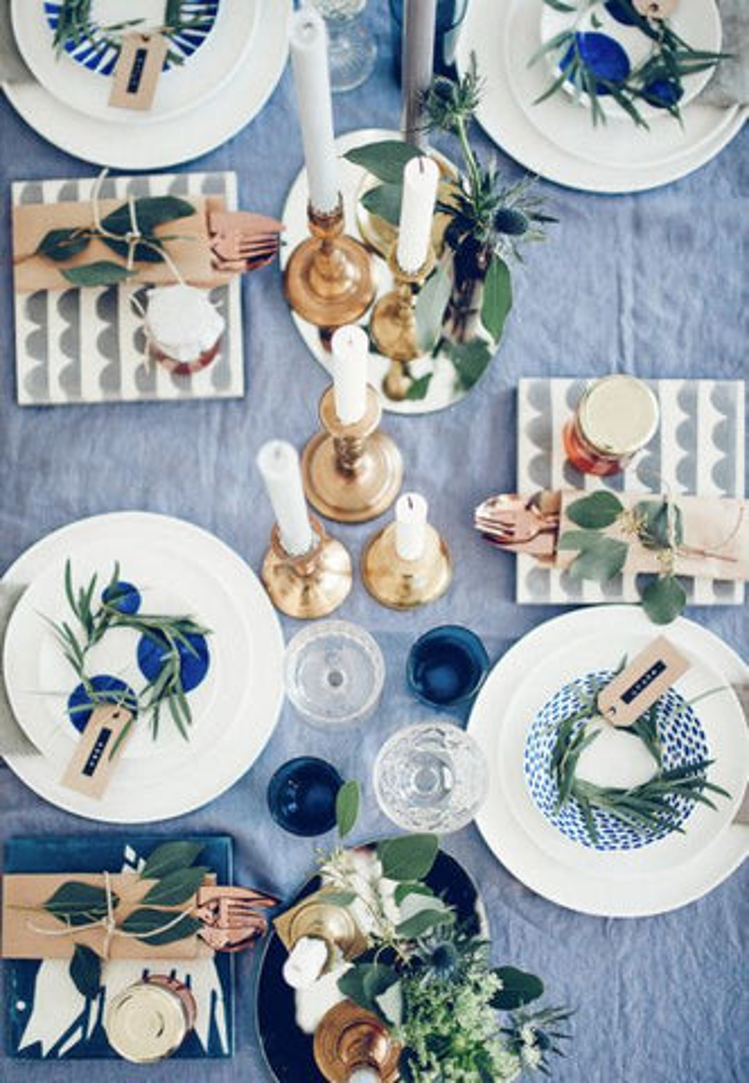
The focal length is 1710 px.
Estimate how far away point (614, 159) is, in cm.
150.9
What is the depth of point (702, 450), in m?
1.490
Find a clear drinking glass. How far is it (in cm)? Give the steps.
Pixel: (432, 777)
Edge pixels: (375, 777), (488, 779)
Apparent span = √((488 - 375)² + (779 - 777)²) = 113 px
Actual span ≈ 9.5 cm
Distance from the camera = focal length × actual span / apparent span = 1710 × 9.5 / 113 = 143.8 cm
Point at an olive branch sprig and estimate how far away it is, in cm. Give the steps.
Pixel: (147, 628)
Edge pixels: (66, 562), (190, 723)
Apparent span = √((190 - 66)² + (723 - 562)²) = 203 px
Actual span ≈ 17.0 cm
Distance from the camera = focal length × actual span / apparent span = 1710 × 17.0 / 203 = 143.2 cm
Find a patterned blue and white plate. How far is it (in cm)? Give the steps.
Pixel: (607, 826)
Edge pixels: (529, 786), (705, 736)
Apparent span = √((705 - 529)² + (786 - 736)²) = 183 px
Actual span ≈ 15.3 cm
Distance from the camera = focal length × actual span / apparent span = 1710 × 15.3 / 183 = 143.0 cm
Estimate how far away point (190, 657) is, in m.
1.445
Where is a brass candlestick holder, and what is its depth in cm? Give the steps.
Pixel: (400, 323)
Edge pixels: (391, 398), (395, 247)
Apparent span = √((395 - 391)² + (398 - 247)²) = 151 px
Actual span ≈ 13.2 cm
Distance from the camera = focal length × actual span / apparent span = 1710 × 13.2 / 151 = 149.5 cm
